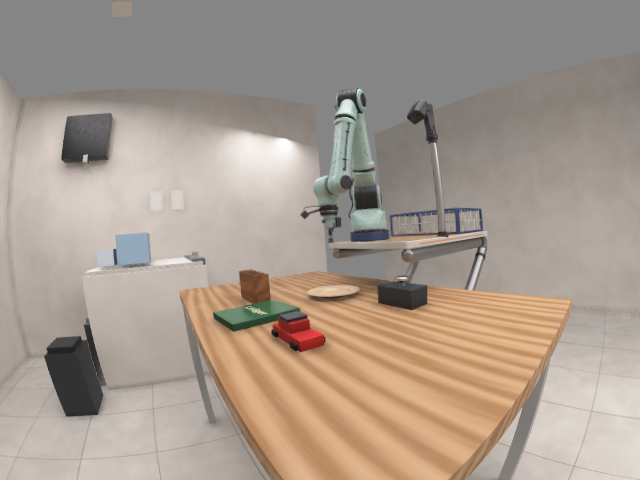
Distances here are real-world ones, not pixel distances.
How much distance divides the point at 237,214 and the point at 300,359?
253.7cm

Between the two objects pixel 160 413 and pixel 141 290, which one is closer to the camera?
pixel 160 413

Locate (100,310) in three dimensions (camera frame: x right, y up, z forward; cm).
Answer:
(-150.5, -48.3, 144.8)

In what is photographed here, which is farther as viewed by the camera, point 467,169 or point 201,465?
point 467,169

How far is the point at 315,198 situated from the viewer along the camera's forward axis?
3.366 meters

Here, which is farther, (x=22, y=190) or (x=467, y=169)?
(x=467, y=169)

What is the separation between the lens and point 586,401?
83.3 cm

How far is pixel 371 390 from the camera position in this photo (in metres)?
0.369

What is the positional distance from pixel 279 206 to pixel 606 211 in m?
3.660

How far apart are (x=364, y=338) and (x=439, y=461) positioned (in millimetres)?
383

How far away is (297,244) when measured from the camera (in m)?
3.224

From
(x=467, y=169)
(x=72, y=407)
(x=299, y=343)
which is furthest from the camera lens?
(x=467, y=169)

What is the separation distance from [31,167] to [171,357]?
2.363m

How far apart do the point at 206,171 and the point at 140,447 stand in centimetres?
249.2

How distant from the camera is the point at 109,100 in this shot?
2041 mm

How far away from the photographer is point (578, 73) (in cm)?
169.4

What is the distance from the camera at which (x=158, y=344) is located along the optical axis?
1.663m

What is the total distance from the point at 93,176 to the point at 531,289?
486.9 cm

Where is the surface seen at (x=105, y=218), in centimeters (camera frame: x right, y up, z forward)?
(-204.8, 20.5, 210.0)

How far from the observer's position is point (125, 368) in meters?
1.507

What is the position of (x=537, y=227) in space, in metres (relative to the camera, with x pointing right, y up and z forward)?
(2.482, 0.143, 2.496)

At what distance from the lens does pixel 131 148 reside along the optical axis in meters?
2.222

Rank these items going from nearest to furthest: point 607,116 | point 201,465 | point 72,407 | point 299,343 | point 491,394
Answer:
point 491,394, point 299,343, point 201,465, point 72,407, point 607,116
